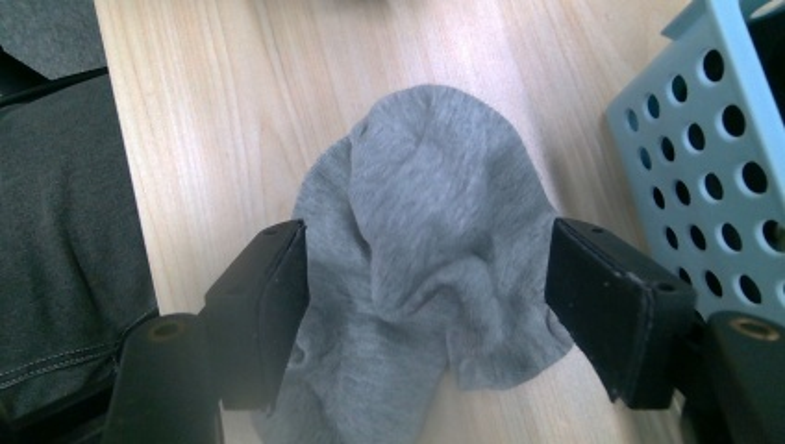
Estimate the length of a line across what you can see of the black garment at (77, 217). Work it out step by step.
True size ≈ 23.3 cm
Opposite edges: (77, 84), (77, 389)
Size in the image = 389 - 84 = 305 px
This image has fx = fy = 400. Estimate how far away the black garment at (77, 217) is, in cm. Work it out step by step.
Depth = focal length * true size / size in the image = 400 * 23.3 / 305 = 30.6 cm
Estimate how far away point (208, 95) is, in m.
0.193
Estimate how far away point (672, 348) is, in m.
0.067
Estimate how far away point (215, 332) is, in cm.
6.7
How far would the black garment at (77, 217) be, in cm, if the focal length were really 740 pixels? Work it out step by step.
Depth = focal length * true size / size in the image = 740 * 23.3 / 305 = 56.5 cm
